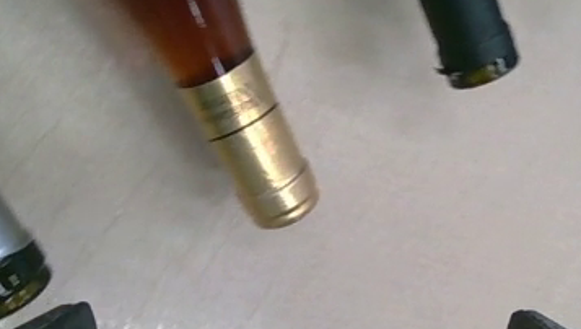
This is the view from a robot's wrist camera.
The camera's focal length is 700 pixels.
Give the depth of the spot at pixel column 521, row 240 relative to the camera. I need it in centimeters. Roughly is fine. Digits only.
38
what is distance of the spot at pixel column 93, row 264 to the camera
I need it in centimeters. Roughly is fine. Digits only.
28
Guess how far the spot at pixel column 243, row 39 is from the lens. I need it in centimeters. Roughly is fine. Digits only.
24
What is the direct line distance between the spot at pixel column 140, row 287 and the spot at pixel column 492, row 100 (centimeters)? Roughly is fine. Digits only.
19
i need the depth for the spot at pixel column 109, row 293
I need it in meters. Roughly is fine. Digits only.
0.28
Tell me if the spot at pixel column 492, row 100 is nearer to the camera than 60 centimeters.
yes
